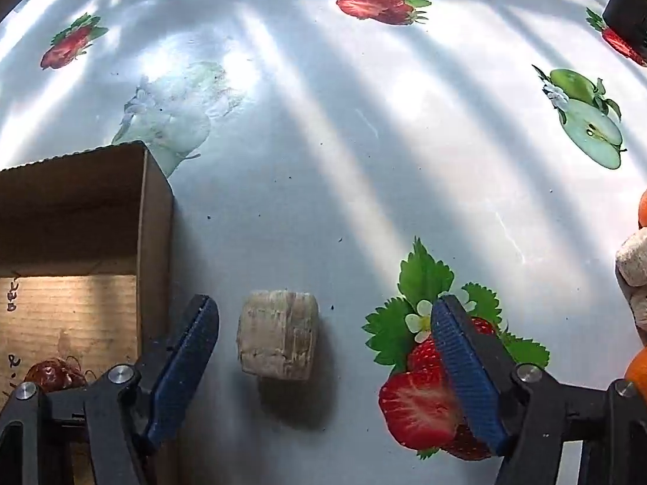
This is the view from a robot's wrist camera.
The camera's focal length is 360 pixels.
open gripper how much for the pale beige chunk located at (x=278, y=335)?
~2.7 cm.
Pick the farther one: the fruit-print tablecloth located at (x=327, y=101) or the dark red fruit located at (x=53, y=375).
The fruit-print tablecloth.
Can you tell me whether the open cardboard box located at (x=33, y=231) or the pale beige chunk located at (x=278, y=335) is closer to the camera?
The pale beige chunk.
